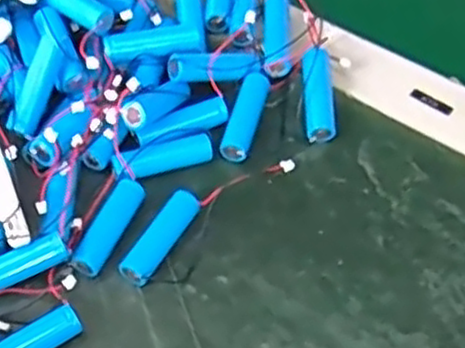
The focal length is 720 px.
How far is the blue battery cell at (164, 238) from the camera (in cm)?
34.1
